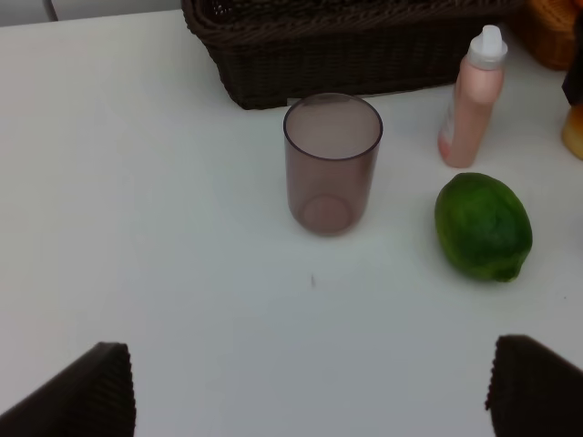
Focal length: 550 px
[request] Is pulling the pink bottle @ [480, 79] to the left in the photo a way to move it away from the mauve cup?
[reply] no
[request] If a tool must reach the mauve cup from the side not facing the pink bottle @ [480, 79], is that left or right, from the camera's view?
[reply] left
